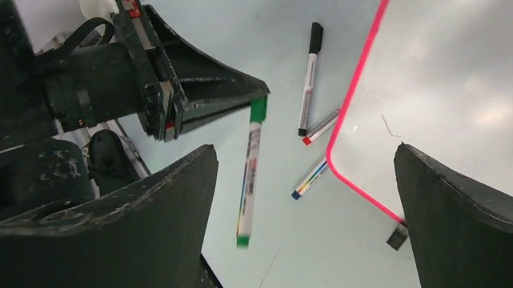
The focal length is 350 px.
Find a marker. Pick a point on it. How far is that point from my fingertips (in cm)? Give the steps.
Where the fingertips would meet: pixel (306, 152), depth ≈ 14.9 cm
Marker: pixel (318, 30), depth ≈ 41.7 cm
Ahead = object depth - fingertip depth = 41.7 - 14.9 = 26.8 cm
Right of the fingertips ≈ 1.3 cm
Down from the fingertips ≈ -11.6 cm
Straight-line distance = √(ahead² + right² + down²) = √(26.8² + 1.3² + (-11.6)²) = 29.2 cm
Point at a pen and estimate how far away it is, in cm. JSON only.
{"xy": [322, 127], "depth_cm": 38.3}
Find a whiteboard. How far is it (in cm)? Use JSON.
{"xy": [498, 79], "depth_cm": 22.2}
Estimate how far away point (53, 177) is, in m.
0.305
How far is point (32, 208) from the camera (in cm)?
28.4
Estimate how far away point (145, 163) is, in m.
0.439
